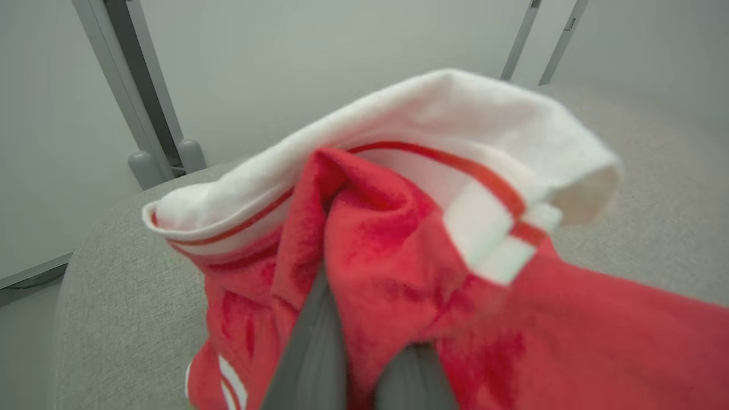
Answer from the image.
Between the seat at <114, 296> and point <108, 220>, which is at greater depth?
point <108, 220>
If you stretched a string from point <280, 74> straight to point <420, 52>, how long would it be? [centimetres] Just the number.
41.3
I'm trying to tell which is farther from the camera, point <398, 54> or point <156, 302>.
point <398, 54>
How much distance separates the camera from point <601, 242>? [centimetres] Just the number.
23.5
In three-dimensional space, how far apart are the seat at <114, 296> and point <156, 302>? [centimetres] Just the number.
3.7
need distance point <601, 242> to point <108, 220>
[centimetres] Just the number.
44.9
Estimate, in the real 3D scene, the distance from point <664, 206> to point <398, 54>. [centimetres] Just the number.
64.0
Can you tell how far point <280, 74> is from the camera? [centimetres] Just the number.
57.9
